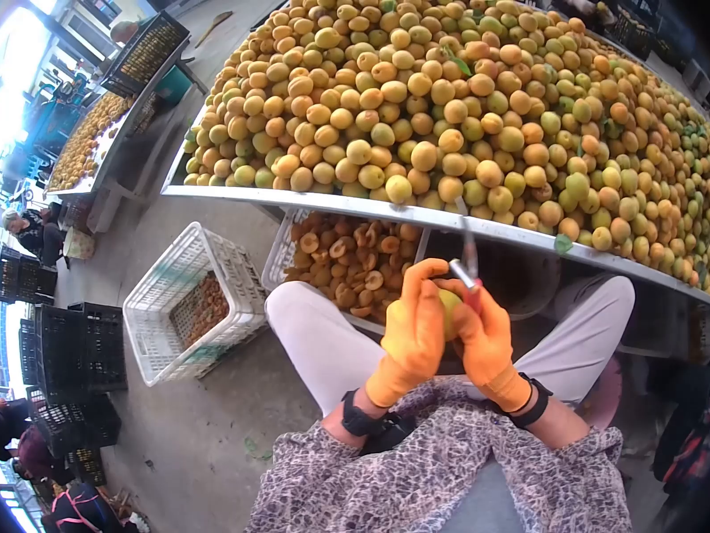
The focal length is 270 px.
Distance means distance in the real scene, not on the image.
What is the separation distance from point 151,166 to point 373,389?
1505 millimetres

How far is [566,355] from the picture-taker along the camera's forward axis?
341 mm

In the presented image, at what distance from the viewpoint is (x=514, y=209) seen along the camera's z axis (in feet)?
1.31

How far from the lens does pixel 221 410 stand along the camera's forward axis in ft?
2.79

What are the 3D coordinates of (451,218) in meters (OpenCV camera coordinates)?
(0.150, -0.075, 0.403)

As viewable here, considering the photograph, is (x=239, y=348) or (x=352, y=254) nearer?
(x=352, y=254)

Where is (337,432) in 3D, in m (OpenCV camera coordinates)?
(-0.021, 0.207, 0.293)

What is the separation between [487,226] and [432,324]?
238 mm

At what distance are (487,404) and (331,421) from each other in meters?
0.20

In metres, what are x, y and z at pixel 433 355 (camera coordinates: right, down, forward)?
(0.074, 0.083, 0.240)

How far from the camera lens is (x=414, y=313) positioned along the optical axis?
0.25 m

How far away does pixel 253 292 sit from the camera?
82.4 cm

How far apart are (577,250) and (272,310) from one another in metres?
0.57

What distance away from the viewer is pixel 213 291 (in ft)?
3.07

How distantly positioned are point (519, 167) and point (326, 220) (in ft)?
1.62

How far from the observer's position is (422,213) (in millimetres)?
416

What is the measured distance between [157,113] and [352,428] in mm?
2141

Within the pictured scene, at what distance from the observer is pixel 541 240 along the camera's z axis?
36.5 cm

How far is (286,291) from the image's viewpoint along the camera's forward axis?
1.664 feet
